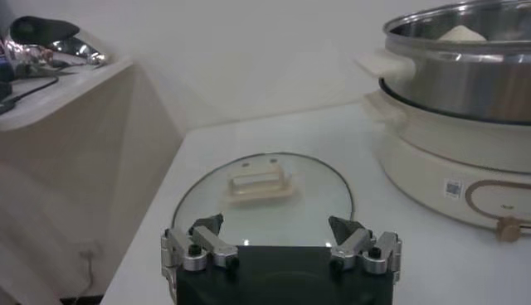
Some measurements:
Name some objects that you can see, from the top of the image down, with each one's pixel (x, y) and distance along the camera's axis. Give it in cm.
stainless steel steamer pot: [489, 81]; 24.3 cm
white electric cooker: [474, 172]; 29.6 cm
glass pot lid: [281, 199]; 43.4 cm

